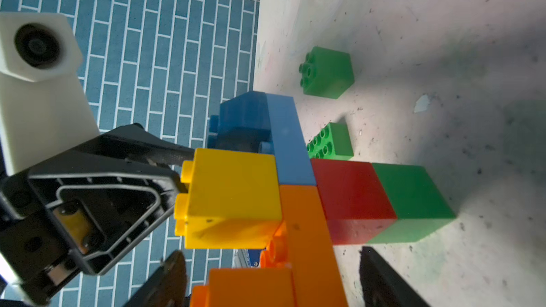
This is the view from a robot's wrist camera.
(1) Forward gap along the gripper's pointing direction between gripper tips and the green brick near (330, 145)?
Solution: 120 mm
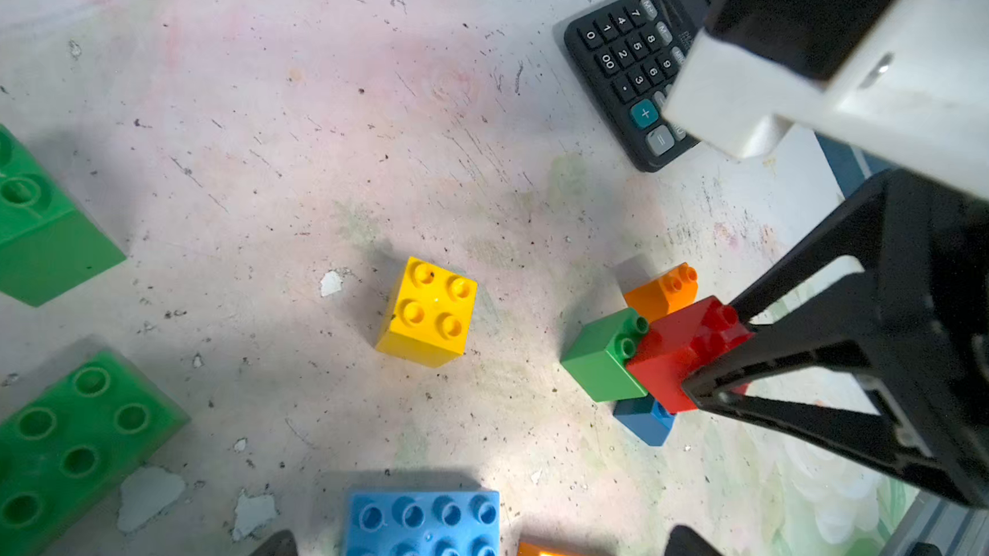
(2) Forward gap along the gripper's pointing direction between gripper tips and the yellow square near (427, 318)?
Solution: 71 mm
